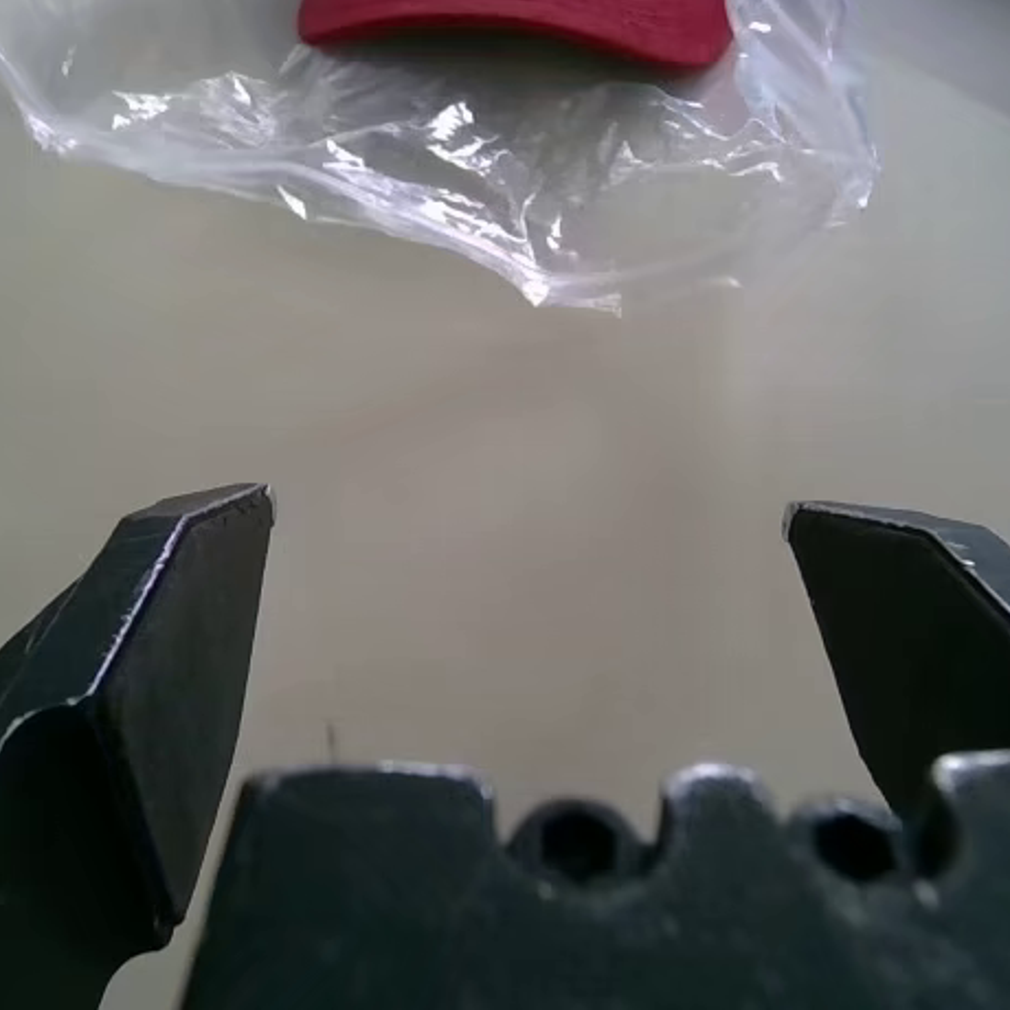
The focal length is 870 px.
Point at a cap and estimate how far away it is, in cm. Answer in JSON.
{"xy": [653, 9], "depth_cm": 24.1}
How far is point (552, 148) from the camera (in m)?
0.223
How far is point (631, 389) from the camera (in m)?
0.181
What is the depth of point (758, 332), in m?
0.186
